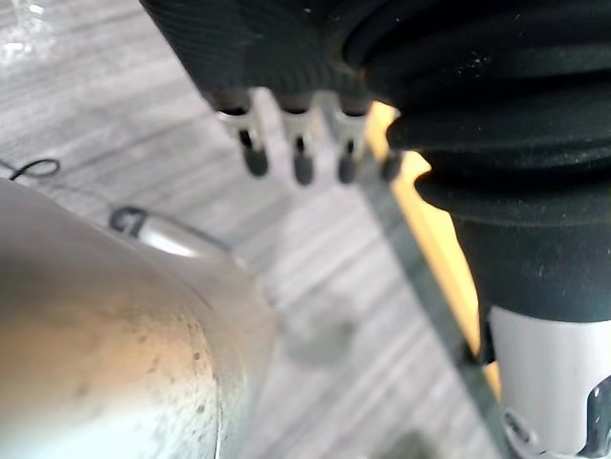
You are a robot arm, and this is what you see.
Depth ordering question: the point at (x=500, y=23) in front of the point at (x=16, y=350) relative to the camera? Format: JSON
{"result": true}
Check whether the distance from the camera to the point at (x=138, y=352) is below 0.06m. Format: JSON
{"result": false}
Distance between the point at (x=138, y=352) and the point at (x=298, y=273) please
I need it in meters. Format: JSON
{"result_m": 0.456}
Distance, the point at (x=377, y=438) to the point at (x=500, y=23)? I need it in meters. Format: JSON
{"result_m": 0.732}
